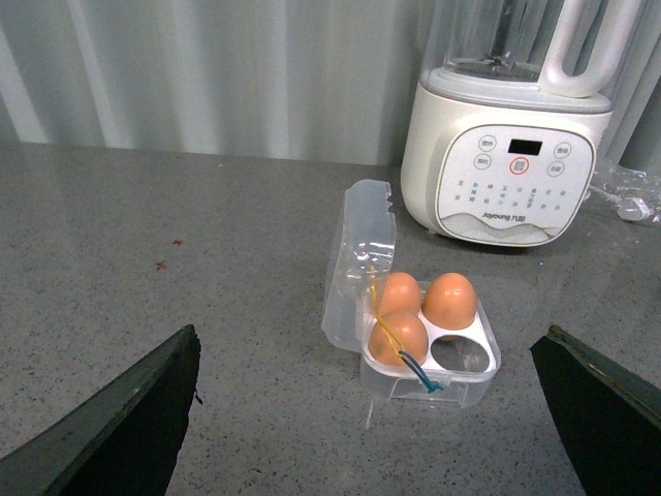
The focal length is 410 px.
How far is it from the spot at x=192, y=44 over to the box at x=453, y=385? 61.2 cm
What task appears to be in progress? Handling eggs in a clear holder
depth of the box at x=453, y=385 29.2 cm
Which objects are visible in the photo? Eggs, egg holder, blender-like appliance, curtain, gripper fingers
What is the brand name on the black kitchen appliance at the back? The appliance is white rather than black, and the name on it reads Joyoung.
